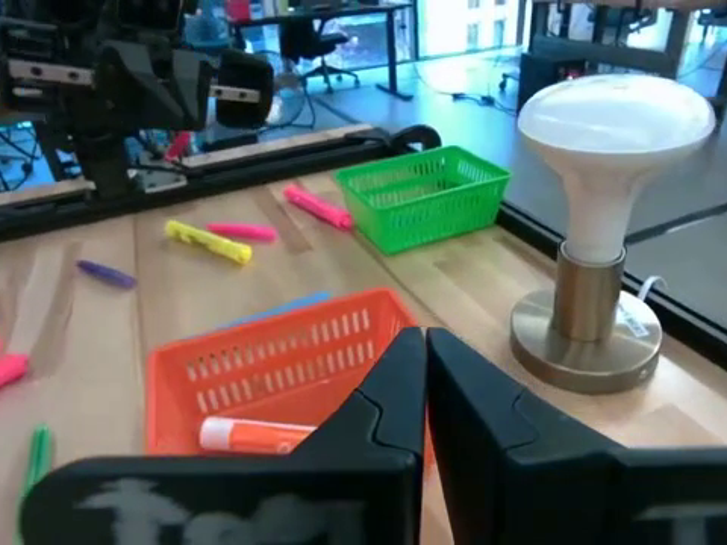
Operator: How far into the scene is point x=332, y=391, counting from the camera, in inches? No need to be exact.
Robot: 13 in
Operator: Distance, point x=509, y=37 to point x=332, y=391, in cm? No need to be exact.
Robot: 546 cm
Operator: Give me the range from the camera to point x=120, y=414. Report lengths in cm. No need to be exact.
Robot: 33 cm
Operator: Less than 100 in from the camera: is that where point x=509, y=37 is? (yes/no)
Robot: no
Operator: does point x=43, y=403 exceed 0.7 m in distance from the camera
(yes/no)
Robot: no
